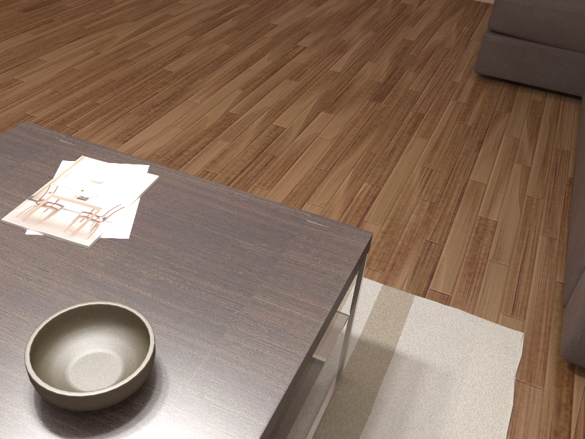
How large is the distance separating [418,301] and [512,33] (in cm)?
221

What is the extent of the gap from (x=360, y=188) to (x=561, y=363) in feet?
3.66

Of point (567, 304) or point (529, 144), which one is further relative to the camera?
point (529, 144)

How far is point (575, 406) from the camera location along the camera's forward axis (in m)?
1.83

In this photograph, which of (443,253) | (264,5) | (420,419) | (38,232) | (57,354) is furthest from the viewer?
(264,5)

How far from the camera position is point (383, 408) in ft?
5.74

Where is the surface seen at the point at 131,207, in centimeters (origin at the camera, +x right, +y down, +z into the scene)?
(-41, -3, 150)

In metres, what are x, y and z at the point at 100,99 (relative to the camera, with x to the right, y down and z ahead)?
(-1.03, -0.64, 3.20)

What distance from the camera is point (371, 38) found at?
14.2ft

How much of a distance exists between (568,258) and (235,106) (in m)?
1.83

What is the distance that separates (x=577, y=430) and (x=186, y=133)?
6.89 feet

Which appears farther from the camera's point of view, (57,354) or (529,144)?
(529,144)

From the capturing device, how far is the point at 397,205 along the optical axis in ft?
8.63

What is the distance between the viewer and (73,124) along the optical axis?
9.69 feet

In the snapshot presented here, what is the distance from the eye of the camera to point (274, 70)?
372 centimetres

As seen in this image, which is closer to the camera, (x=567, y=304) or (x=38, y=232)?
(x=38, y=232)

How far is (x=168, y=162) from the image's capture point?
2.75m

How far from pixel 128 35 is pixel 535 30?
8.32 feet

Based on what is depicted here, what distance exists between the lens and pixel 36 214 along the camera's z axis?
1.43 meters

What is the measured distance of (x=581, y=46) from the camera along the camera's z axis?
11.5ft

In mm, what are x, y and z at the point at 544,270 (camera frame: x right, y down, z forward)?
(978, 200, 2354)

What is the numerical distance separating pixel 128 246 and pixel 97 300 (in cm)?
18

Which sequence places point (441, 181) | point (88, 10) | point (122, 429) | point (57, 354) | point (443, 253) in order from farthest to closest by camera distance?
point (88, 10) → point (441, 181) → point (443, 253) → point (57, 354) → point (122, 429)
